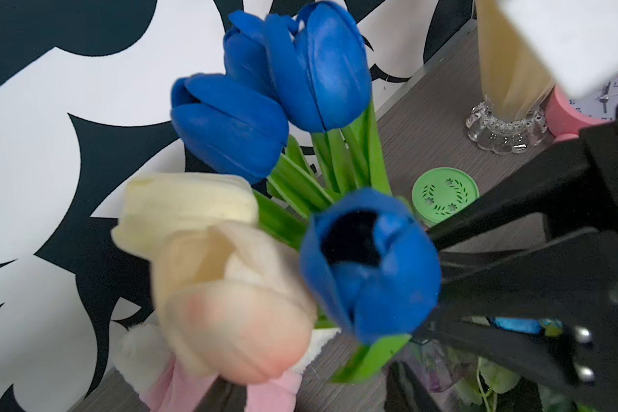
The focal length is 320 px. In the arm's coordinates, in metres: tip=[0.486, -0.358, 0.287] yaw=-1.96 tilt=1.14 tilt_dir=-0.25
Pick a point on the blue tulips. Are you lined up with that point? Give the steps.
Blue tulips: at (320, 64)
Where the gripper would land if lowered vertically: (310, 380)
Offset right in the image ~ 0.017 m
Offset up in the image ~ 0.086 m
Image right, in the arm's axes = (cos(yaw), sin(yaw)) = (cos(-1.96), sin(-1.96)) = (-0.379, -0.925)
Image up, in the arm's axes = (-sin(yaw), cos(yaw)) = (0.925, -0.379)
Move = offset right * image right + offset up * image up = 0.017 * (-0.379, -0.925) + 0.086 * (0.925, -0.379) = (0.073, -0.048) m
Goal = tip + move = (0.486, -0.358) + (0.073, -0.048) = (0.559, -0.406) m
Length of the move = sqrt(0.073**2 + (-0.048)**2) = 0.087 m
Lined up (within 0.02 m)? 0.087 >= 0.02, so no
